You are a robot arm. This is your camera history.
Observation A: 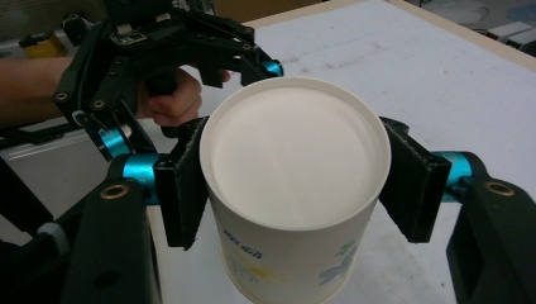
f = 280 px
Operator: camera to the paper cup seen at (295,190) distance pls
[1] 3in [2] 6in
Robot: 1
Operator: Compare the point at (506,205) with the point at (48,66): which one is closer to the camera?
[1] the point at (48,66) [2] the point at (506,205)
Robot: 2
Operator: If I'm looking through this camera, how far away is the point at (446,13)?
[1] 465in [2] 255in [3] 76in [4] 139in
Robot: 3
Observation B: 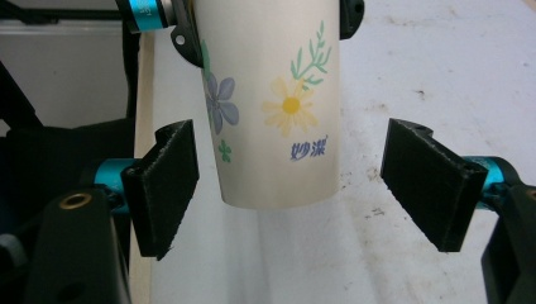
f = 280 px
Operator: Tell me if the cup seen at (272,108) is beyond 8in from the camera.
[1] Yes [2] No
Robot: 2
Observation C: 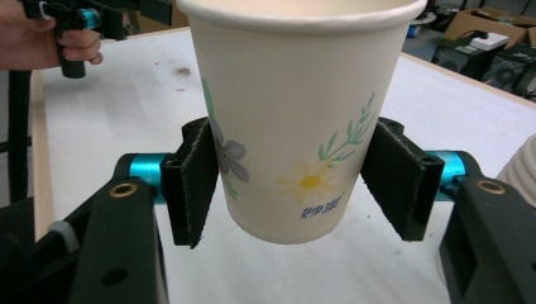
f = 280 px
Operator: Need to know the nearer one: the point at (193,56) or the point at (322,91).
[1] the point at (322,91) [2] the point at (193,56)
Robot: 1
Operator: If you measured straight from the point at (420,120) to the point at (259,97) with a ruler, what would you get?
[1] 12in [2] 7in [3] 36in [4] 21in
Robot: 1
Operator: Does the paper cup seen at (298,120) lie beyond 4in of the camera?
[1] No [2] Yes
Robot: 1
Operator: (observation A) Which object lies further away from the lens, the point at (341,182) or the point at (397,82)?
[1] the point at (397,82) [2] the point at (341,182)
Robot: 1
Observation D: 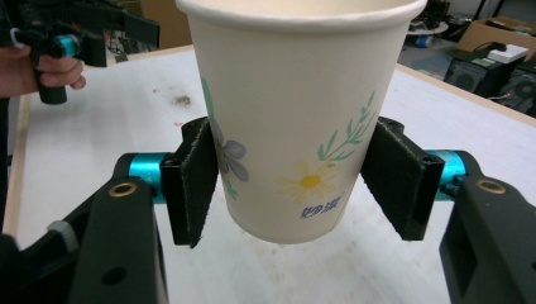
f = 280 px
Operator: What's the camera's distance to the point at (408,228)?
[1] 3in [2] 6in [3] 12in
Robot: 1
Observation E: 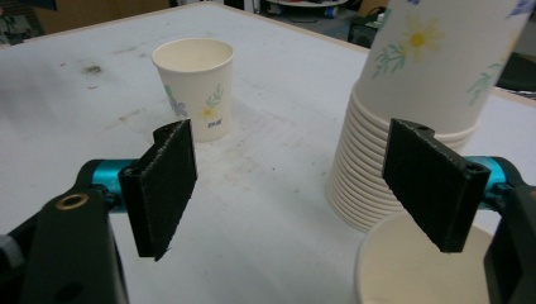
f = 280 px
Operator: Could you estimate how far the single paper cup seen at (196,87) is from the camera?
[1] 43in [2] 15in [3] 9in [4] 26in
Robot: 3
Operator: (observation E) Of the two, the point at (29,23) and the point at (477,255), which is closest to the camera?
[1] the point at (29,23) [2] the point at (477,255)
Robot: 2
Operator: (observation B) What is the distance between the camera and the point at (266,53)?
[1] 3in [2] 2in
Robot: 1
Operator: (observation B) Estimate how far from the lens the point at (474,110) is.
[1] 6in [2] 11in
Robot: 2
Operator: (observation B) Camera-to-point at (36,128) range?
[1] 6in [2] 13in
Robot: 2
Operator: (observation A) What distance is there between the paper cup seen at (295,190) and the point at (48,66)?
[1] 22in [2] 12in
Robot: 2
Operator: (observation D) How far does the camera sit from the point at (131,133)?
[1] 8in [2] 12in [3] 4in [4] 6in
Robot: 2
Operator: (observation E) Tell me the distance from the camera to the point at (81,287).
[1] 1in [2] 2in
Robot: 2
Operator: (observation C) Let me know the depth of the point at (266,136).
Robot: 3in
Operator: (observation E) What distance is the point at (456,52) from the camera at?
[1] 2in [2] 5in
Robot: 2
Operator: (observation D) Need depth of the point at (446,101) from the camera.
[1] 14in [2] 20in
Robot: 1
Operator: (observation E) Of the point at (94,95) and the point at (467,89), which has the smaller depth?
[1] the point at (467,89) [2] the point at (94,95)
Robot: 1
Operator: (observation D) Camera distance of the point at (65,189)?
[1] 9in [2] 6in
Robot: 1
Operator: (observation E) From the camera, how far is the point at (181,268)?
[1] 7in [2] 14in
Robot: 1
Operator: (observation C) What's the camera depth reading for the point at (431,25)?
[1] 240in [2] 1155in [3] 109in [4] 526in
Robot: 3
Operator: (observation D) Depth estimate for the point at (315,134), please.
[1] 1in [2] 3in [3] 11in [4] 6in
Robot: 2
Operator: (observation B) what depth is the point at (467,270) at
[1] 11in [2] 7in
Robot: 2
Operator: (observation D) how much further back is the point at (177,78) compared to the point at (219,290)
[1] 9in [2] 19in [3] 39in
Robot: 1
